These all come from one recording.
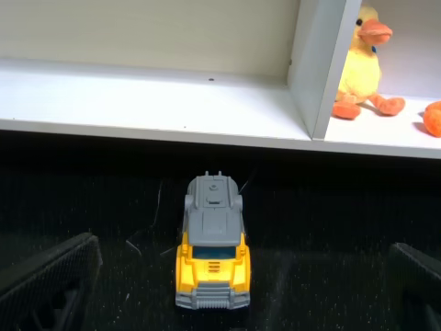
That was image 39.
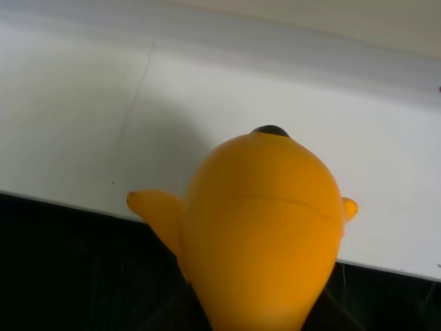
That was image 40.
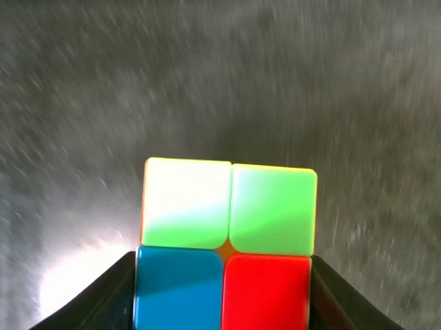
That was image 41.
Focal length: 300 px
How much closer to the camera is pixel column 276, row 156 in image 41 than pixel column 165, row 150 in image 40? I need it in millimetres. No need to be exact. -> 33
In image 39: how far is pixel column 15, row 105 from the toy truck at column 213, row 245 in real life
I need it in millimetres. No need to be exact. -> 273
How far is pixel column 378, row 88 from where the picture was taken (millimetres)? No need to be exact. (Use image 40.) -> 247
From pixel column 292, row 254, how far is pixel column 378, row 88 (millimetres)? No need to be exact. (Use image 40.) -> 233
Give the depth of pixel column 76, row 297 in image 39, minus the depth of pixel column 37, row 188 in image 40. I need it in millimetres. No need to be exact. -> -119
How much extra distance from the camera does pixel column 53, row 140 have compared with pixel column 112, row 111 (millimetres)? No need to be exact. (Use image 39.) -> 128
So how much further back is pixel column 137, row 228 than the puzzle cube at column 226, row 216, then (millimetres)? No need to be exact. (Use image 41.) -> 93
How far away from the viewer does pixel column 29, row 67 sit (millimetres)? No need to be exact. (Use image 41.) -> 183
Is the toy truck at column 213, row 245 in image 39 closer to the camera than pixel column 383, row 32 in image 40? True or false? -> True.
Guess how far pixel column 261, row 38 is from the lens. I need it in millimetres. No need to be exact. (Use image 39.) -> 432
